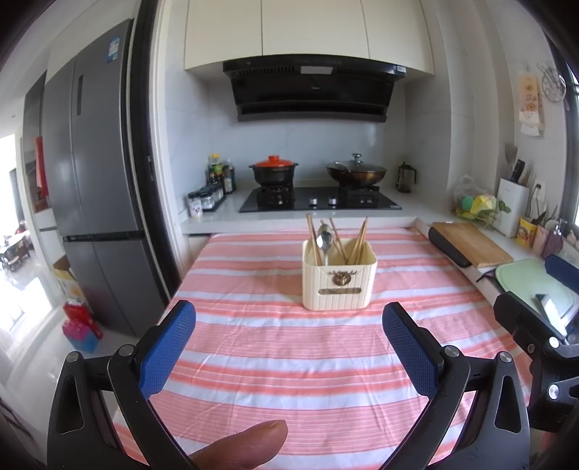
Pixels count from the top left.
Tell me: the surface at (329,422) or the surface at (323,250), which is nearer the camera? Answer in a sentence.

The surface at (329,422) is nearer the lens.

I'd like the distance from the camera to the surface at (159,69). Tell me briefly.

Looks like 0.561 m.

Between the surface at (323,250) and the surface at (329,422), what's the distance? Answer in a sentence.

They're about 0.388 m apart.

